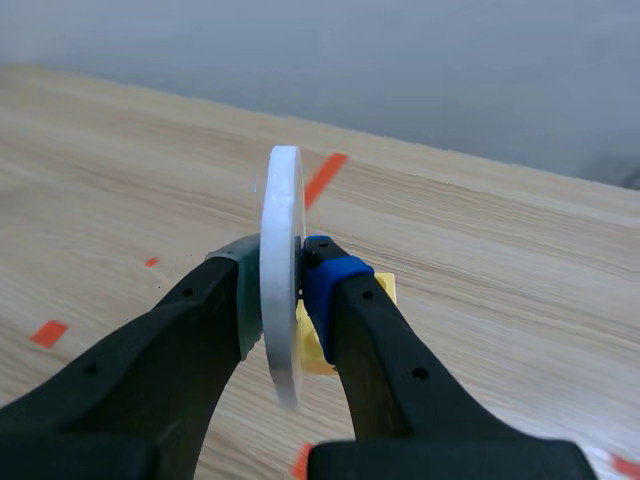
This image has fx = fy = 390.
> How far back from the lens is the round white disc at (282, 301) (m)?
~0.091 m.
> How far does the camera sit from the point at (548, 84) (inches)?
~40.8 in.
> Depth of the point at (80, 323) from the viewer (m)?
~0.292 m.
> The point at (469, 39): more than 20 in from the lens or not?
Yes.
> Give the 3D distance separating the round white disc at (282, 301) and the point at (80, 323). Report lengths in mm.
~272 mm.
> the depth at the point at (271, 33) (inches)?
~31.3 in.
